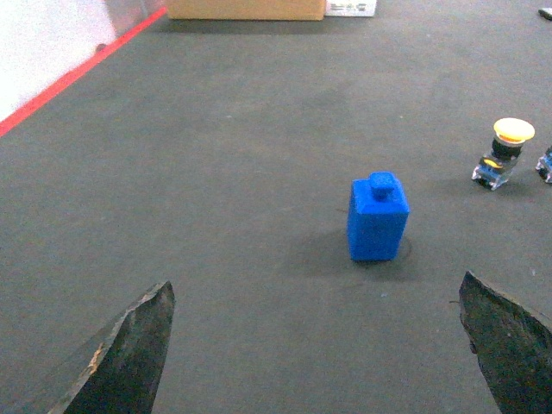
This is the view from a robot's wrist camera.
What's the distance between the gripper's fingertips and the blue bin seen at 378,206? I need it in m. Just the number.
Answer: 0.225
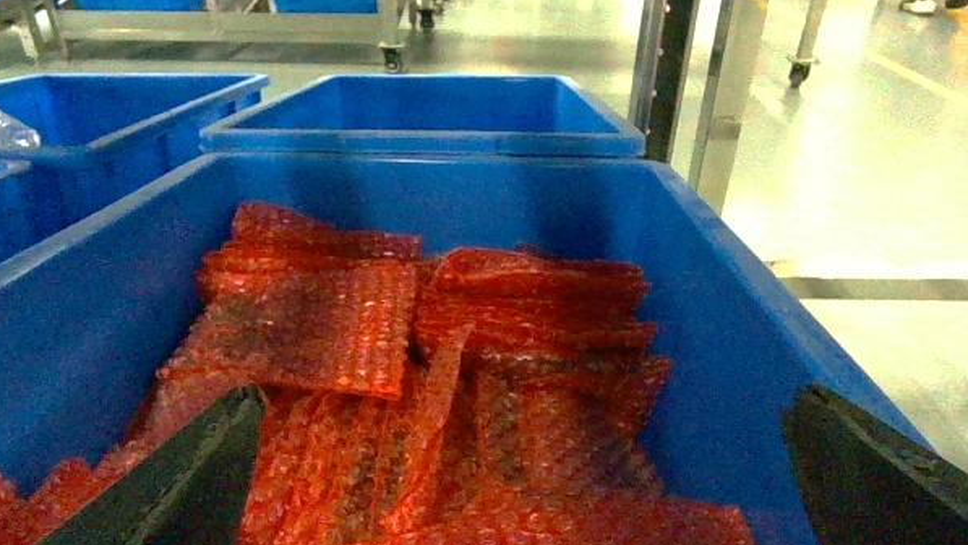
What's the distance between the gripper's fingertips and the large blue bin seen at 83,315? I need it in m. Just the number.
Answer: 0.302
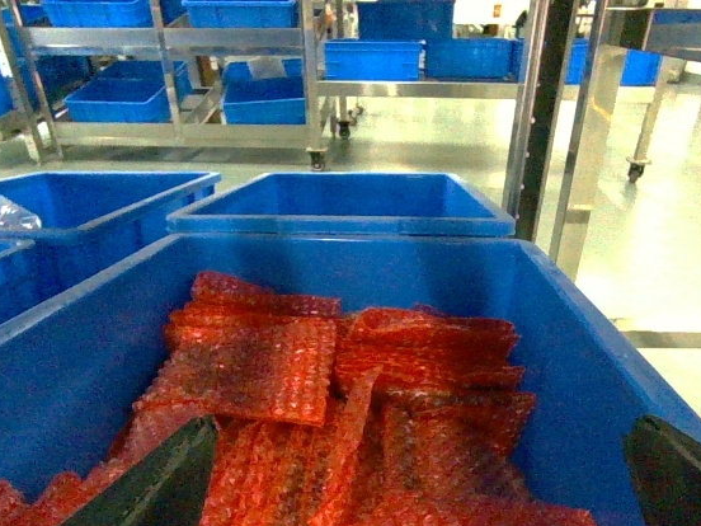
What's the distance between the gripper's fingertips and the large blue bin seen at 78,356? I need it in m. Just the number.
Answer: 0.305
